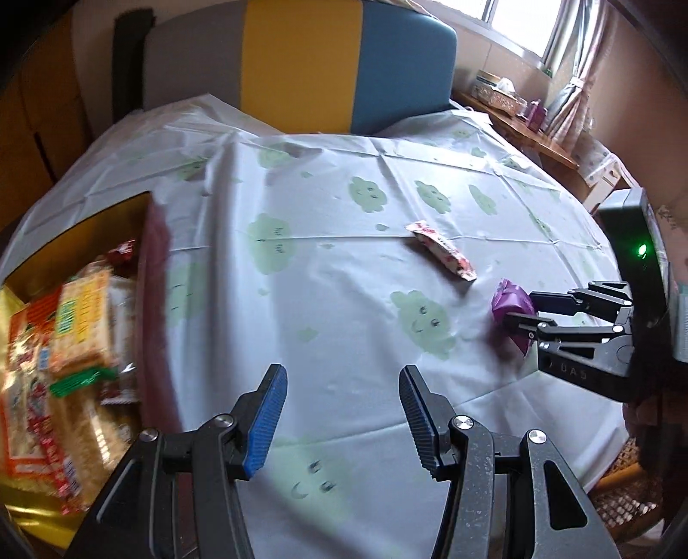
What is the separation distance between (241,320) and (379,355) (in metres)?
0.100

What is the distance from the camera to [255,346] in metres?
0.168

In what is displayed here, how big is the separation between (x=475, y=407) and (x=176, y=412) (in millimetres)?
210

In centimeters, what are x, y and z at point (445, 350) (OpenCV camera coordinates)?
(8.1, 4.0, 19.2)

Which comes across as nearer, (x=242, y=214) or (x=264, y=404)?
(x=264, y=404)

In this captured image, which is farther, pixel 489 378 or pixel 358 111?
pixel 358 111

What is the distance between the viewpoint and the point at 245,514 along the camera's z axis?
0.364ft

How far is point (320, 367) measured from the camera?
170mm

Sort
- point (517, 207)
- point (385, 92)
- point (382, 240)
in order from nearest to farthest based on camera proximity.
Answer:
point (382, 240) → point (517, 207) → point (385, 92)

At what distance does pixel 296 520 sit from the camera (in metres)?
0.113

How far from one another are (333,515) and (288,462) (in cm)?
4.4

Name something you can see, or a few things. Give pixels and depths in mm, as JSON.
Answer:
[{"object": "dark red box", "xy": [151, 267], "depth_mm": 151}, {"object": "cluttered wooden shelf", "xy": [516, 125], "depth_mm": 714}]

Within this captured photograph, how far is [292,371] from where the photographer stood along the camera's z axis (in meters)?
0.165

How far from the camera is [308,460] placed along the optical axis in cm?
13.5

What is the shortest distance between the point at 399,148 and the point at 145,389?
430 millimetres

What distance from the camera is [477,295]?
229 millimetres

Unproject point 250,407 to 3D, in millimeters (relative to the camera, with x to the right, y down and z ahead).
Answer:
(-32, 38, 83)

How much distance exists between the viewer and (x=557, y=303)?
169mm
